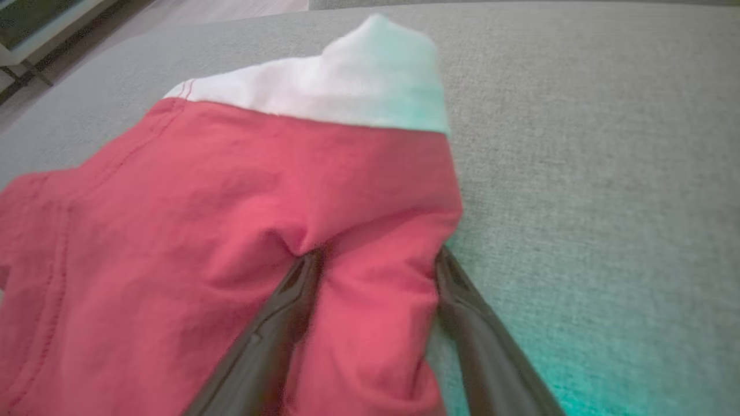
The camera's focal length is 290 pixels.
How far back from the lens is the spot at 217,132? 4.2 in
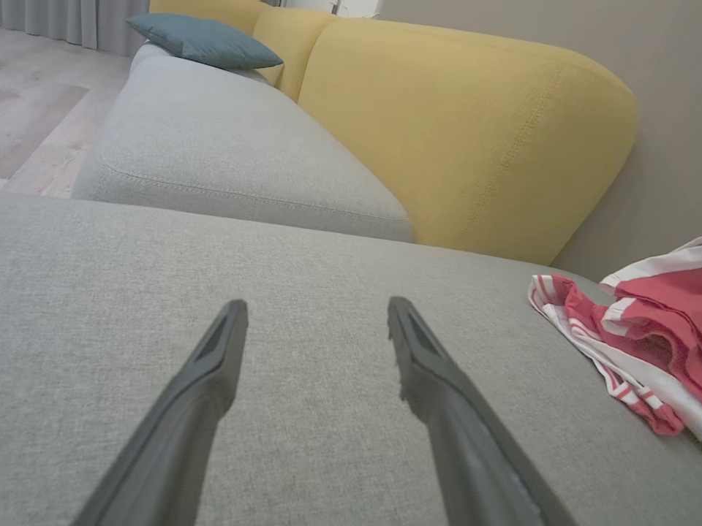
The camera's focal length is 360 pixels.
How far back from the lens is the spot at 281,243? 13.4 in
